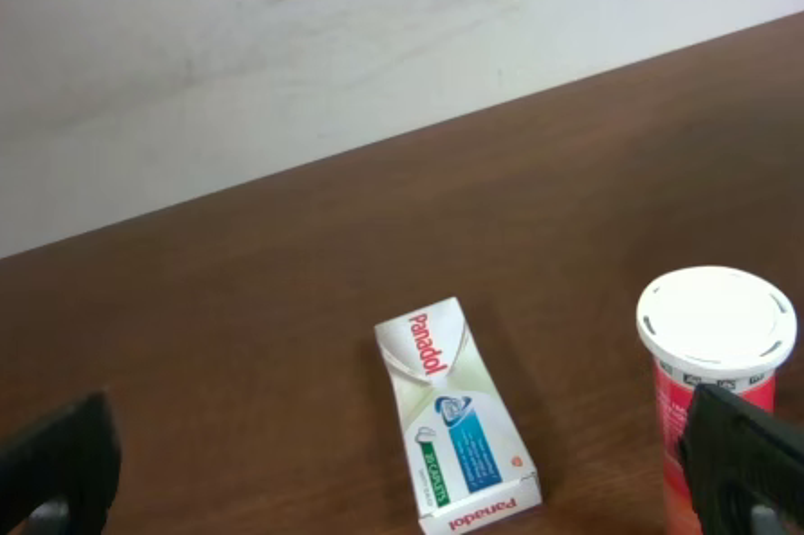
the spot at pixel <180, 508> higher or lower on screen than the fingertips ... Lower
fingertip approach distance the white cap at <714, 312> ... 4.9 cm
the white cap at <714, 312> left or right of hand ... Right
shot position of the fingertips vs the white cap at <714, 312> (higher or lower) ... Lower
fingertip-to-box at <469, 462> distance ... 17.2 cm
